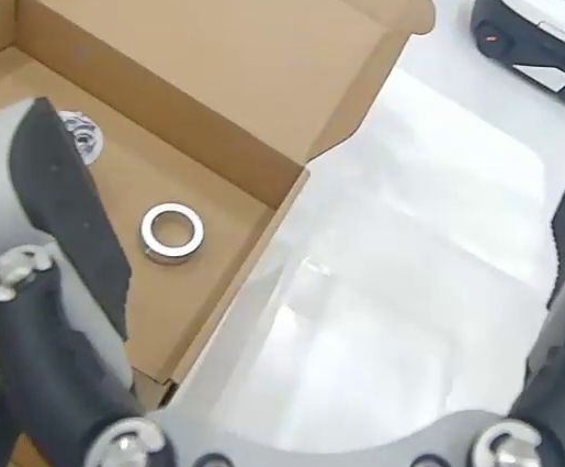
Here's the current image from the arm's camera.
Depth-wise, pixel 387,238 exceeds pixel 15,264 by 18.1 inches.
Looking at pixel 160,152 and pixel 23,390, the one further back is pixel 160,152.
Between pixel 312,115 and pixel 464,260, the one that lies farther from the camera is pixel 464,260.
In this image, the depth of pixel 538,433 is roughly 2.8 inches.
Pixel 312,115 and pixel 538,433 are 17.2 inches apart.
